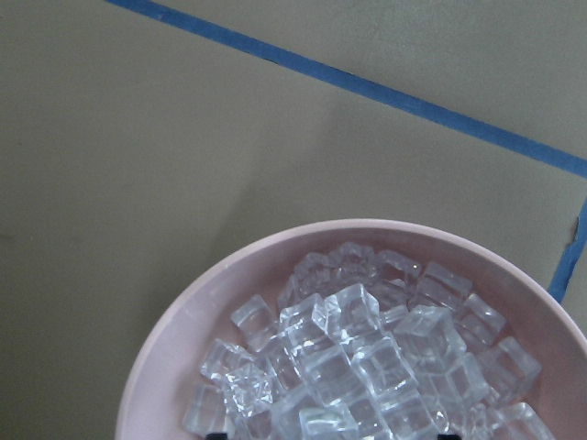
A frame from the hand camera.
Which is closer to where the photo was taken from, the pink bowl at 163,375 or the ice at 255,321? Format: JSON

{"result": "pink bowl"}

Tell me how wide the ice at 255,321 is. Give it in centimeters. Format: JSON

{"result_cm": 1.9}

